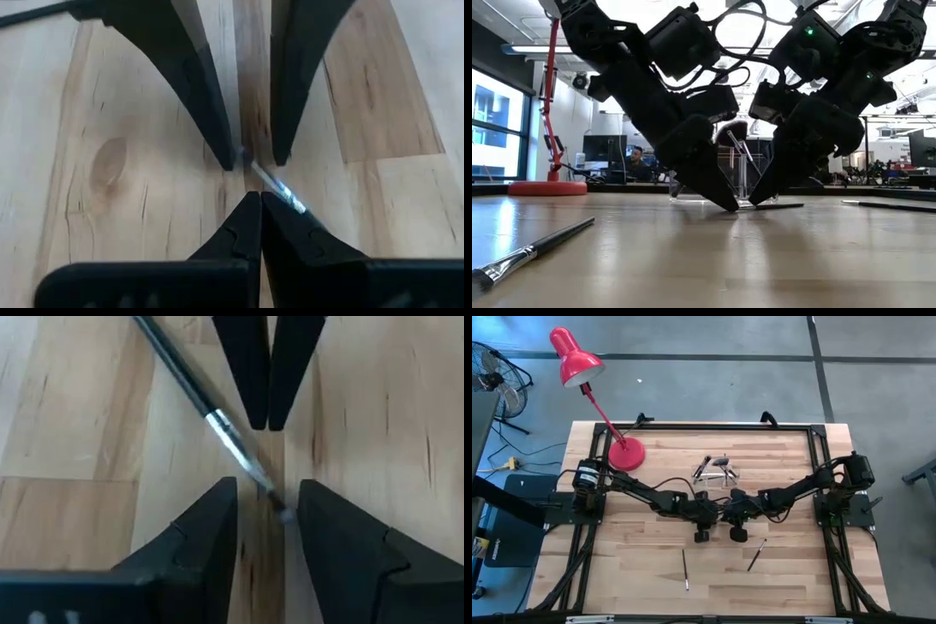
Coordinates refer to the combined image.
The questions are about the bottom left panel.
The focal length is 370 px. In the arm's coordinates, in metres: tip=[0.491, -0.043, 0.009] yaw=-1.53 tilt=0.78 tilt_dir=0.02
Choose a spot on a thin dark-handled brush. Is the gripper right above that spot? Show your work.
Thin dark-handled brush: at (159, 351)
Going straight down, the gripper lands at: (275, 500)
Error right in the image ≈ -0.038 m
Error up in the image ≈ 0.052 m
Image right, in the arm's axes = (cos(yaw), sin(yaw)) = (cos(-1.53), sin(-1.53)) = (0.041, -0.999)
Image up, in the arm's axes = (-sin(yaw), cos(yaw)) = (0.999, 0.041)
Move = error right × image right + error up × image up = -0.038 × (0.041, -0.999) + 0.052 × (0.999, 0.041) = (0.050, 0.040) m
Goal = tip + move = (0.491, -0.043) + (0.050, 0.040) = (0.541, -0.003) m
Distance to move = √(0.050² + 0.040²) = 0.064 m
Lined up (within 0.02 m)? 0.064 ≥ 0.02, so no
